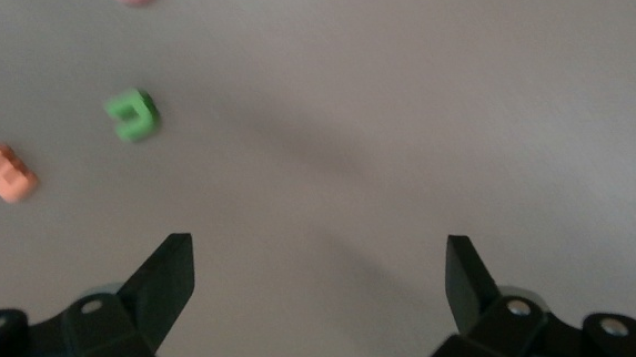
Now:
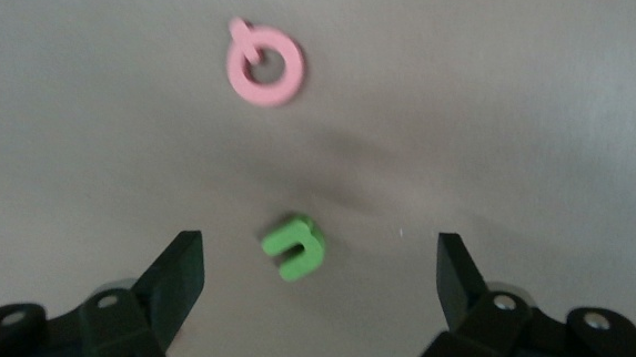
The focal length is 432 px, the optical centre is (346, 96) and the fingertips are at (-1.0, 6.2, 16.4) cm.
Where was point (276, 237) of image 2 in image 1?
[116, 100]
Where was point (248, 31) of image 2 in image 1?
out of view
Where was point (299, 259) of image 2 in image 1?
[130, 120]
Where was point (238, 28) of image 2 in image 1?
out of view
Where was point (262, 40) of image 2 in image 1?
out of view
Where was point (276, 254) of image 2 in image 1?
[113, 114]
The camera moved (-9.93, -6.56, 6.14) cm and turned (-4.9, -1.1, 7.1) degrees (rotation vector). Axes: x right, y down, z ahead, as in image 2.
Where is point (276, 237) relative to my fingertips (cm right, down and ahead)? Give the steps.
Match in image 1: (116, 100)
Lens distortion: small
With the camera's turn undone = (116, 100) rotated by (4.9, 1.1, -7.1) degrees = (126, 91)
Shift in x = 126 - 276 = -150 px
Pixels from centre = 126 - 346 = -220 px
Depth = (focal length × move right - pixels from centre × move ahead) / shift = (432 × (-9.93) - (-220) × 6.14) / (-150) = (-4289.76 - (-1350.8)) / (-150) = -2938.96 / (-150) = 19.6 cm
Right of the camera = (x - centre x) × depth / focal length = (276 - 346) × 19.6 / 432 = -3.2 cm
Down from the camera = (y - centre y) × depth / focal length = (237 - 96) × 19.6 / 432 = 6.4 cm
From the fingertips = (right, down, depth) - fingertips = (-3.2, 6.4, 19.6) - (-1.0, 6.2, 16.4) = (-2.2, 0.2, 3.2) cm
Between the fingers? no
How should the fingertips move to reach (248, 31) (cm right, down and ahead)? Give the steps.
Match in image 1: out of view, so can't triangulate
Depth by eye ≈ 18.1 cm
Right of the camera = (x - centre x) × depth / focal length = (248 - 346) × 18.1 / 432 = -4.1 cm
Down from the camera = (y - centre y) × depth / focal length = (31 - 96) × 18.1 / 432 = -2.7 cm
From the fingertips = (right, down, depth) - fingertips = (-4.1, -2.7, 18.1) - (-1.0, 6.2, 16.4) = (-3.1, -8.9, 1.7) cm
Between the fingers? no
